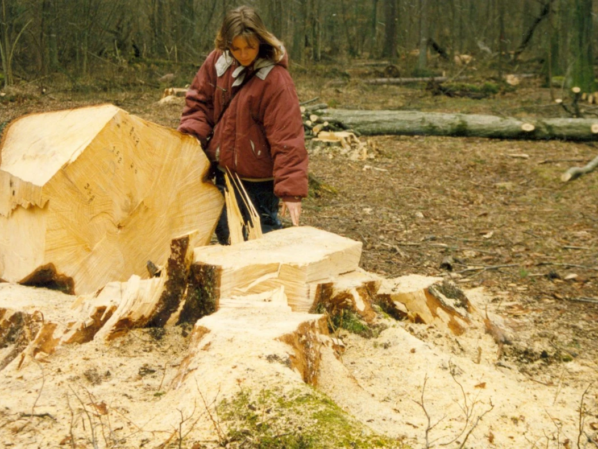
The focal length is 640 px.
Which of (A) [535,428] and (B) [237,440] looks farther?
(A) [535,428]

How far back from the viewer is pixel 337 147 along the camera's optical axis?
996cm

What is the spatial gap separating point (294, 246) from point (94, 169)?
1.07m

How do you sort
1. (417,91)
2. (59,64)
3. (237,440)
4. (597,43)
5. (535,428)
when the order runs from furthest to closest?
(597,43), (417,91), (59,64), (535,428), (237,440)

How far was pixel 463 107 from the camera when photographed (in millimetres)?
14159

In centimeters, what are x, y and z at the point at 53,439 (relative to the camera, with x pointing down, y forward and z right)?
(67, 203, -77)

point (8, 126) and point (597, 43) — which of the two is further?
point (597, 43)

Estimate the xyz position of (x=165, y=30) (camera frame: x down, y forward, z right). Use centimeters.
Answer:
(-511, 1701, -353)

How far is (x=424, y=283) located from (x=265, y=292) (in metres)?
1.10

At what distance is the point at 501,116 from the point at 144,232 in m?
9.24

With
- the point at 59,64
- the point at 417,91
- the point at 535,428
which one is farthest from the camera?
the point at 417,91

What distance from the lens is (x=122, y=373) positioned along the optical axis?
8.63ft

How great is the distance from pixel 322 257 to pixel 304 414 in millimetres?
1205

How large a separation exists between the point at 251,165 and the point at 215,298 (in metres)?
0.96

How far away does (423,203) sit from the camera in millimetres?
7617

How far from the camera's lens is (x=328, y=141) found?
33.2 ft

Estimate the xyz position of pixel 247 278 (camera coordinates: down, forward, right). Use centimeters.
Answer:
(25, 299, -24)

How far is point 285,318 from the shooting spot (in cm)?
260

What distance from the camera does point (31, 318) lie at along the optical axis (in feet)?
9.57

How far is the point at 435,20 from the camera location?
23149 millimetres

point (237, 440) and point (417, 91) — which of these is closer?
point (237, 440)

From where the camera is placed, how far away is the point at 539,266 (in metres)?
5.43

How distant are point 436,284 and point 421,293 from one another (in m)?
0.16
